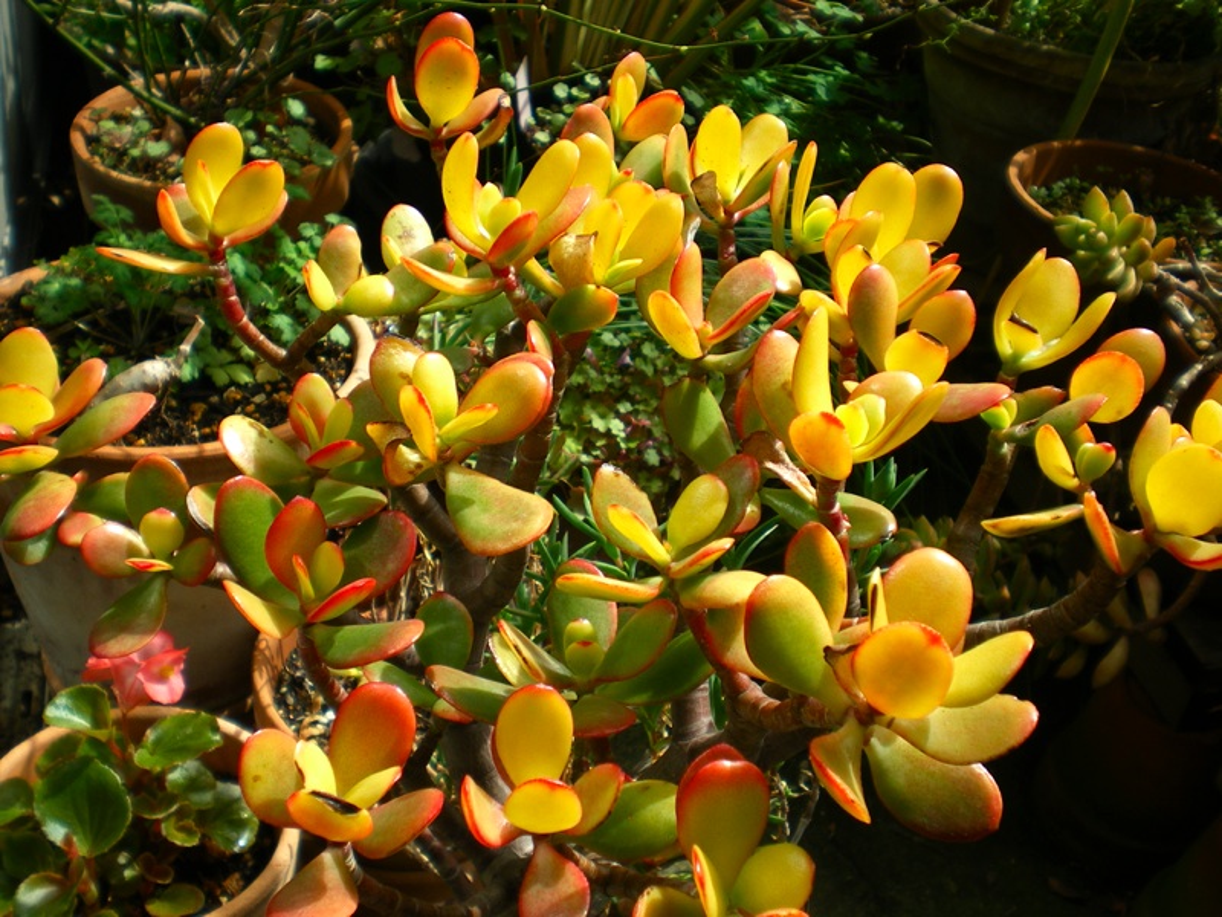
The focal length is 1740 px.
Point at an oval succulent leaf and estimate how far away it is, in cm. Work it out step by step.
Location: (970, 729)
Endpoints: (895, 734), (1037, 719)
Size in the image = √((1037 − 895)² + (734 − 719)²) = 143 px
Actual size ≈ 4.0 cm
Depth = focal length × actual size / size in the image = 1740 × 4.0 / 143 = 48.7 cm
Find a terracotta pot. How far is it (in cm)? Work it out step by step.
Location: (145, 190)
Endpoints: (72, 159), (353, 159)
Size in the image = 353 − 72 = 281 px
Actual size ≈ 15.9 cm
Depth = focal length × actual size / size in the image = 1740 × 15.9 / 281 = 98.5 cm
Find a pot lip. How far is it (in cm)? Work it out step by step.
Location: (127, 100)
Endpoints: (69, 133), (350, 121)
Size in the image = √((350 − 69)² + (133 − 121)²) = 281 px
Actual size ≈ 16.5 cm
Depth = focal length × actual size / size in the image = 1740 × 16.5 / 281 = 102.2 cm
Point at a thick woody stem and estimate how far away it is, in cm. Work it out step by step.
Location: (1057, 610)
Endpoints: (966, 647), (1123, 583)
Size in the image = √((1123 − 966)² + (647 − 583)²) = 170 px
Actual size ≈ 5.1 cm
Depth = focal length × actual size / size in the image = 1740 × 5.1 / 170 = 52.2 cm
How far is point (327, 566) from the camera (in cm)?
51.5
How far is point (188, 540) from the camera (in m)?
0.540
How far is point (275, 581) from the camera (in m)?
0.525
